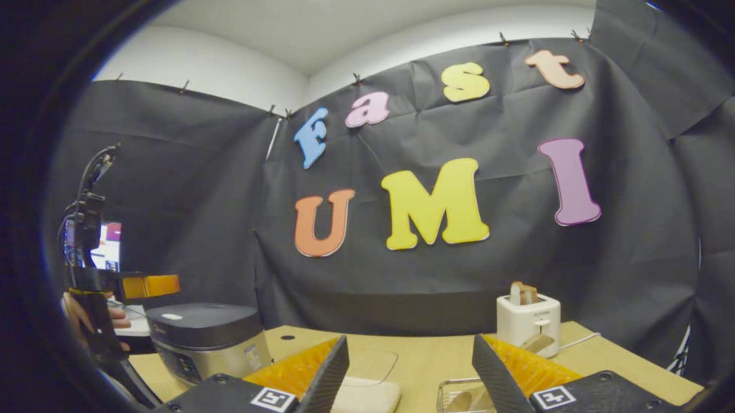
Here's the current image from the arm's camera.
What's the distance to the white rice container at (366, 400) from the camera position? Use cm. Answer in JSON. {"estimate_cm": 29.1}
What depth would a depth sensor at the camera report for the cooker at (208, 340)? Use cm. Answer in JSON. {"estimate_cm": 29.6}
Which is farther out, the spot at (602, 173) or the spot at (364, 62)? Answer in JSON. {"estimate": "spot at (364, 62)"}
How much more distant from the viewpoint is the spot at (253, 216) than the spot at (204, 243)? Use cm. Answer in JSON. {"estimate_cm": 32.0}
